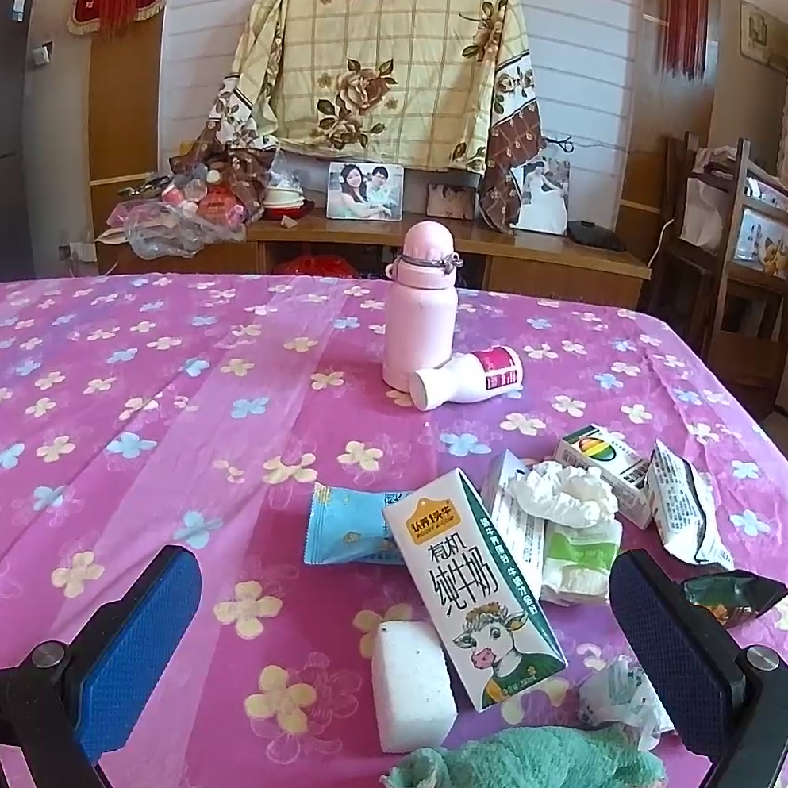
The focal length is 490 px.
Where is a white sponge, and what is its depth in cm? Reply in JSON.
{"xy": [409, 666], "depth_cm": 20.5}
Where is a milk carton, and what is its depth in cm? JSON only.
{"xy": [497, 637], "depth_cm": 21.1}
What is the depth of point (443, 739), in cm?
19.5
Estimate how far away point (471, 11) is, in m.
1.154
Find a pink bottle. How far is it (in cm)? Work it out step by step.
Position in the image: (418, 308)
Edges: (413, 371), (428, 221)
Size in pixels = √((428 - 413)² + (371 - 221)²) = 151 px
Real size ≈ 14.6 cm
Depth = focal length · real size / size in pixels = 490 · 14.6 / 151 = 47.4 cm
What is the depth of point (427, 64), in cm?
126.7
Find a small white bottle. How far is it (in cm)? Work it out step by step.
Position in the image: (480, 376)
Edges: (408, 390), (522, 366)
Size in pixels = √((522 - 408)² + (390 - 366)²) = 116 px
Real size ≈ 11.8 cm
Depth = focal length · real size / size in pixels = 490 · 11.8 / 116 = 49.8 cm
